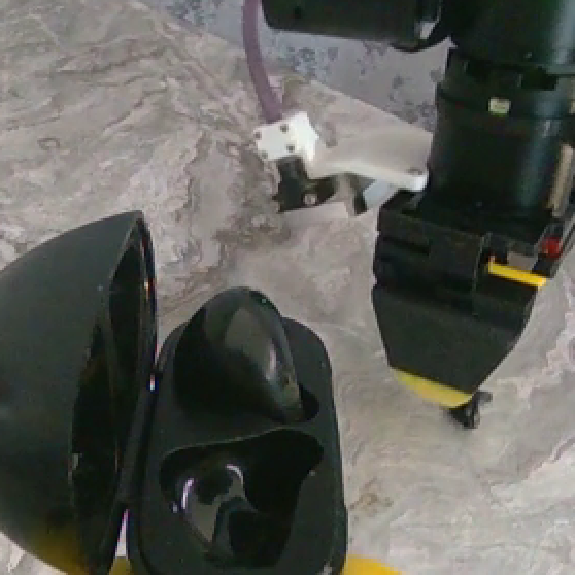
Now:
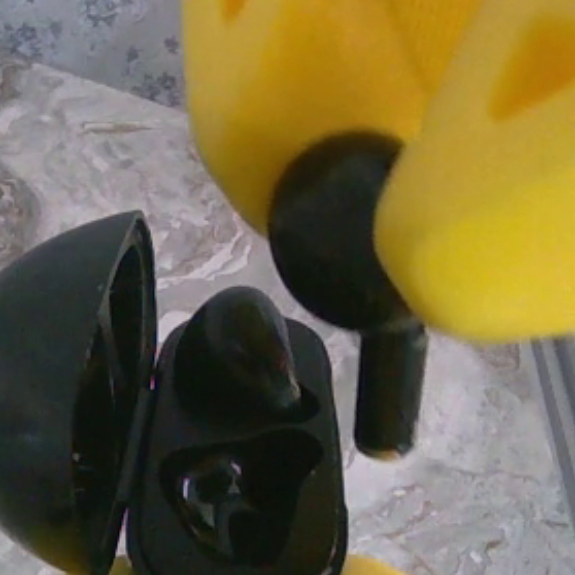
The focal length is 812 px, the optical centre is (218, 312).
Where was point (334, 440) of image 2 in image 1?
on the gripper
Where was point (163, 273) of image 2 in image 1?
hidden
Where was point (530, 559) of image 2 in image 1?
out of view
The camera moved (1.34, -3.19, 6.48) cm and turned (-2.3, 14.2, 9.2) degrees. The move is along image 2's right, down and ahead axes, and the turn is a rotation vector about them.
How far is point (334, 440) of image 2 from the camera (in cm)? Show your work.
Match in image 1: it moves with the camera, so can't triangulate
Depth by eye ≈ 8.4 cm
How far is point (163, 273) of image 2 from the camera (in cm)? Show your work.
Match in image 1: hidden, so can't triangulate
Depth by eye ≈ 42.9 cm
